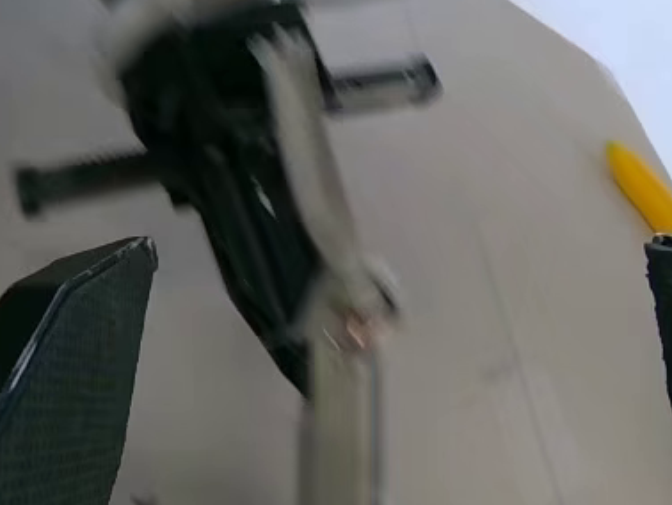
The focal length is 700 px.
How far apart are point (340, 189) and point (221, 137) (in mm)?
34

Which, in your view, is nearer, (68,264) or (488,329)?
(68,264)

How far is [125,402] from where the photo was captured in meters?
0.092

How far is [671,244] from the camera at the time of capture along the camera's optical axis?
0.319 ft

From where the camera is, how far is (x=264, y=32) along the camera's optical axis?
0.512 feet

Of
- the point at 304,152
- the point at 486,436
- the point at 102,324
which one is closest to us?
the point at 102,324

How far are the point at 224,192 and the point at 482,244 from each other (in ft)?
0.940

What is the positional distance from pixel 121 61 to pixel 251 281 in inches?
2.76

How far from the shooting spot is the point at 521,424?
357mm

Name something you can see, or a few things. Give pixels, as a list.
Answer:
- pouch (338, 479)

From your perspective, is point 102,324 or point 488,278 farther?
point 488,278

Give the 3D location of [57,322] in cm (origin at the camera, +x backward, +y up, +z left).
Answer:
(-7.3, -0.7, 2.9)

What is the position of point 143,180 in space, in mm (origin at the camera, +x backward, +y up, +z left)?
(-193, 20, 53)

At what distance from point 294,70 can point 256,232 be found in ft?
0.133

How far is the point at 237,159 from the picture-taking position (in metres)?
0.170

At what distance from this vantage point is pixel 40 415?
0.069m

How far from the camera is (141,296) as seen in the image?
0.099 metres

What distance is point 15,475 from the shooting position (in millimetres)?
65
